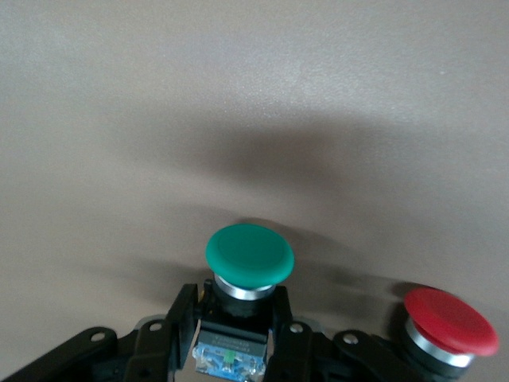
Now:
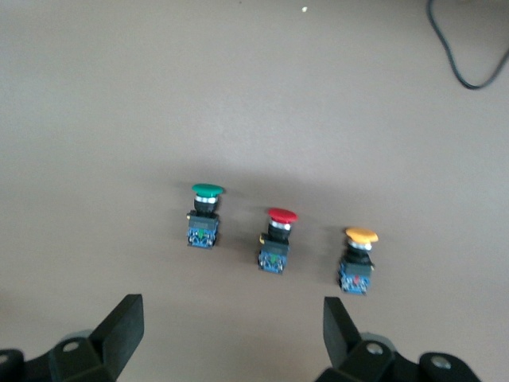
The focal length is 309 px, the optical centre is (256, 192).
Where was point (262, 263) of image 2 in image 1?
out of view
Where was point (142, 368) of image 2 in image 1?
out of view
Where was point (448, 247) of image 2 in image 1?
out of view
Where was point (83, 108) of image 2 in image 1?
out of view
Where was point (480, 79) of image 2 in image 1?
out of view
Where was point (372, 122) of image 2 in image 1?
out of view
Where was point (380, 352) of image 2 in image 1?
on the gripper
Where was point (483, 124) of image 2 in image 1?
out of view
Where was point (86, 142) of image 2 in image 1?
out of view
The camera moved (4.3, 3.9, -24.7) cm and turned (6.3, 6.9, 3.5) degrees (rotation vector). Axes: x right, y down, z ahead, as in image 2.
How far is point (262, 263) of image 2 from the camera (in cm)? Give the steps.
Match in image 1: out of view, so can't triangulate
Depth by eye ≈ 39.3 cm
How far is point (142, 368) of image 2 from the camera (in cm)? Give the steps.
Match in image 1: out of view, so can't triangulate
Depth by eye ≈ 44.3 cm
